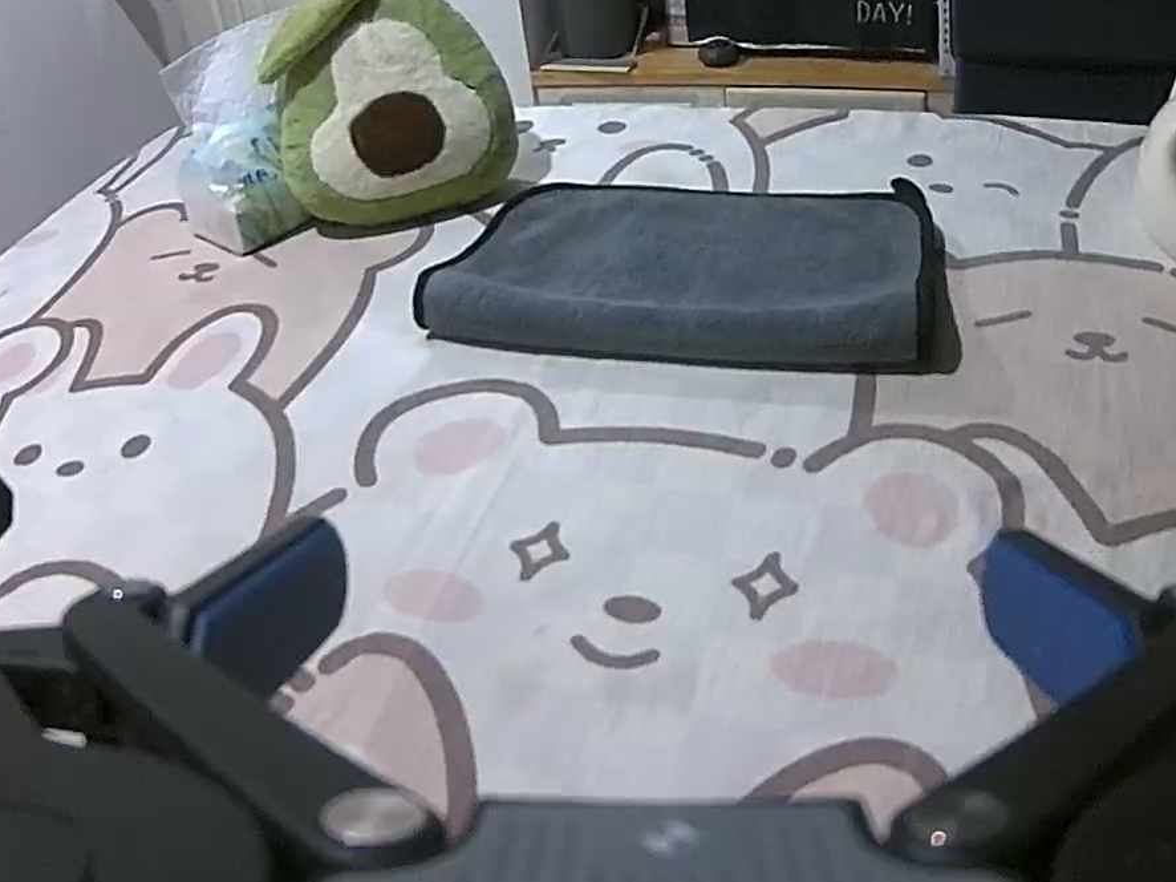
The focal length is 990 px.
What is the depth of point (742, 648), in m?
0.38
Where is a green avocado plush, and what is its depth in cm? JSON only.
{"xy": [390, 96], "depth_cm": 68.4}
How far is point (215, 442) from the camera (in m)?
0.52
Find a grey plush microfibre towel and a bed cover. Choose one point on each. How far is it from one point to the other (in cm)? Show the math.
Grey plush microfibre towel: pixel (664, 275), depth ≈ 59.6 cm
Bed cover: pixel (670, 581), depth ≈ 41.0 cm
Gap in the image plane ≈ 13.5 cm
Depth gap = 59.6 - 41.0 = 18.6 cm
Distance = sqrt(gap in the image plane^2 + depth gap^2) = sqrt(13.5^2 + 18.6^2) = 23.0 cm
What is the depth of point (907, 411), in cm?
48.8
